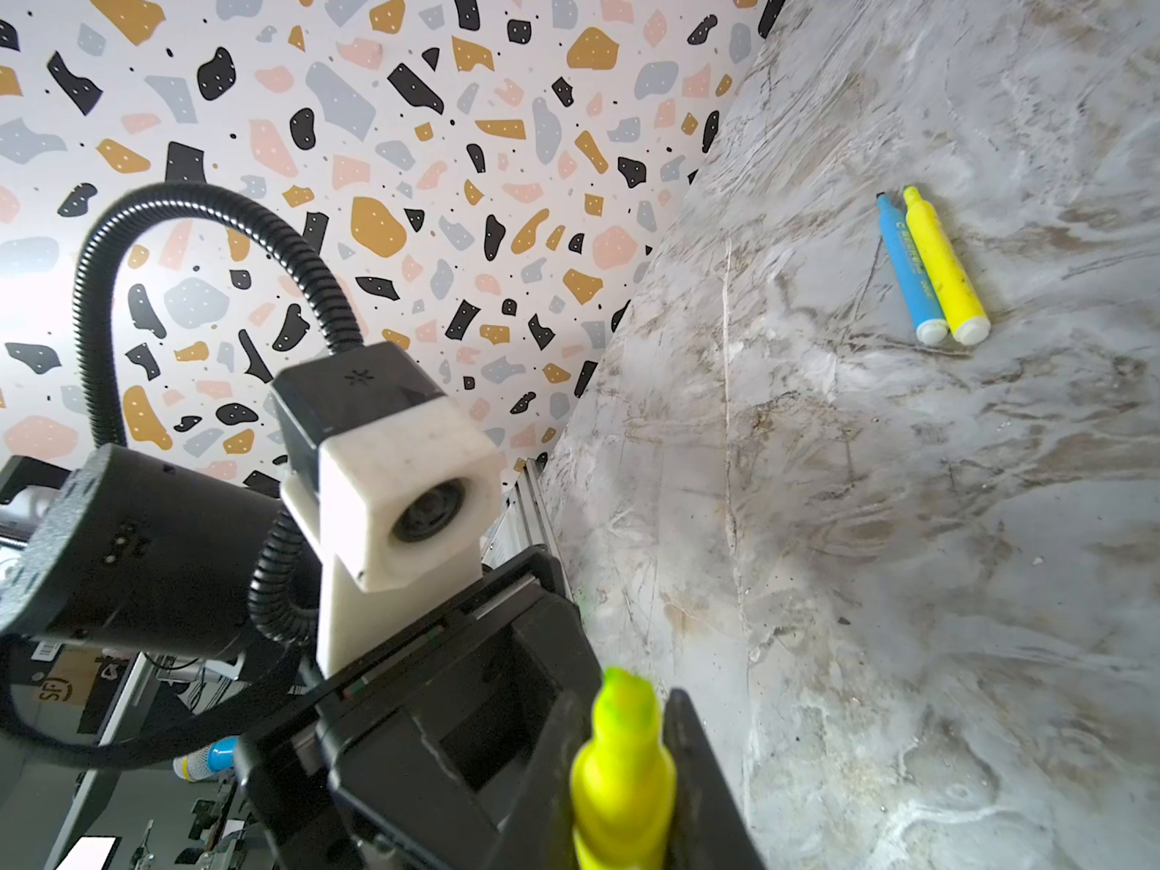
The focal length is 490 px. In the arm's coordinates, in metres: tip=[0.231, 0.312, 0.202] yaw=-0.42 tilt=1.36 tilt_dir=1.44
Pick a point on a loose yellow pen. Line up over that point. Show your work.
Loose yellow pen: pixel (946, 266)
Spot straight below the gripper: (1031, 806)
Gap right in the image: about 0.080 m, after correcting for the viewing angle (in raw pixels, the point is left of the landing spot)
Gap up in the image: about 0.213 m
Image right, in the arm's axes = (cos(yaw), sin(yaw)) = (cos(-0.42), sin(-0.42)) = (0.913, -0.408)
Image up, in the arm's axes = (-sin(yaw), cos(yaw)) = (0.408, 0.913)
Move = gap right * image right + gap up * image up = 0.080 * (0.913, -0.408) + 0.213 * (0.408, 0.913) = (0.160, 0.162) m
New position = tip + move = (0.231, 0.312) + (0.160, 0.162) = (0.391, 0.474) m
Distance to move = sqrt(0.160^2 + 0.162^2) = 0.228 m
Already lined up (within 0.02 m)? 0.228 >= 0.02, so no
